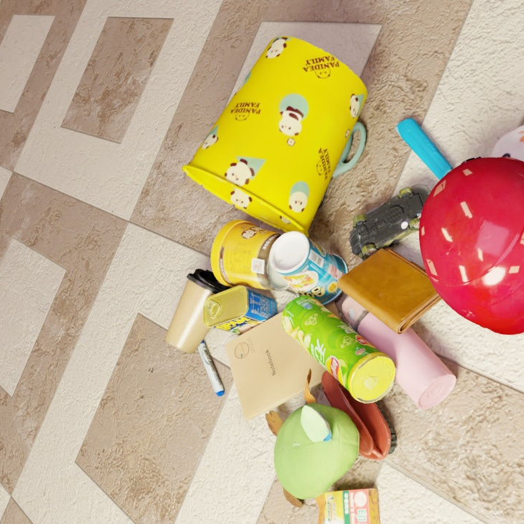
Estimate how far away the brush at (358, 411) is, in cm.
94.7
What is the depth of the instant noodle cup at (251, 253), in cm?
113.5
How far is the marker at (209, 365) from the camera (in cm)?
120.5
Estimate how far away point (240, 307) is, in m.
1.113
